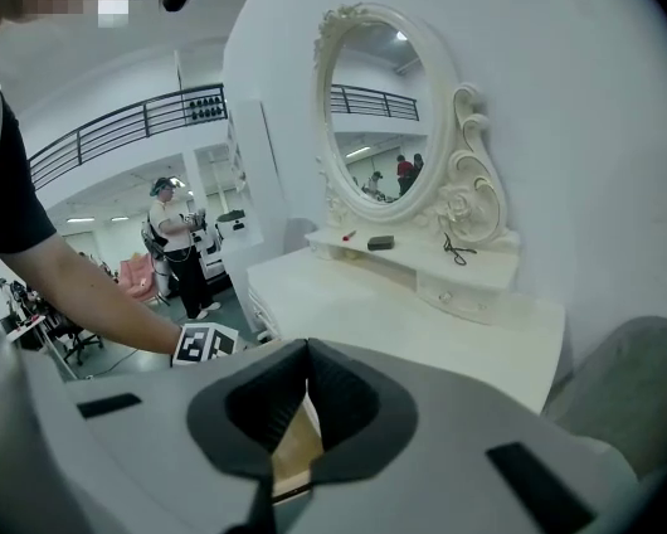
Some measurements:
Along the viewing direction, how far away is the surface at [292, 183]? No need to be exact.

approx. 116 cm

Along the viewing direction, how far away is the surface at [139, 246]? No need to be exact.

approx. 338 cm

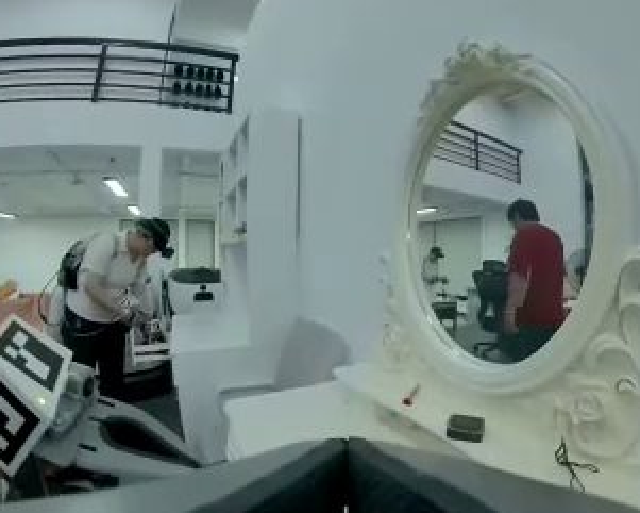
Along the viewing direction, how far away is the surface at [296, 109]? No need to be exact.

approx. 165 cm

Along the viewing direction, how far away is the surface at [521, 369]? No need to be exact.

approx. 47 cm

